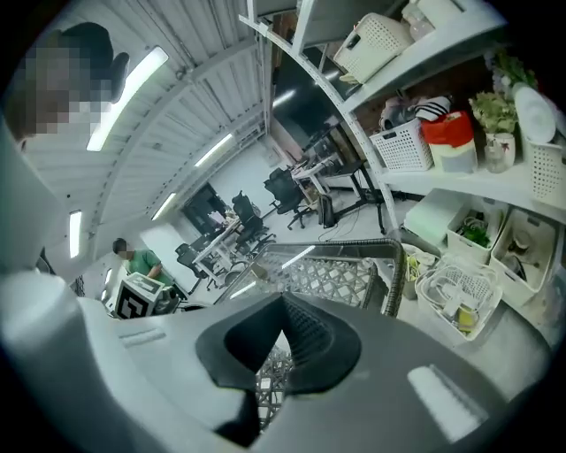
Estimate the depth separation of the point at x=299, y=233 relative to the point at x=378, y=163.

~5.4 feet

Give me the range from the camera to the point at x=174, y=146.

~6.9 feet

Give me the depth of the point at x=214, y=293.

~7.6 feet

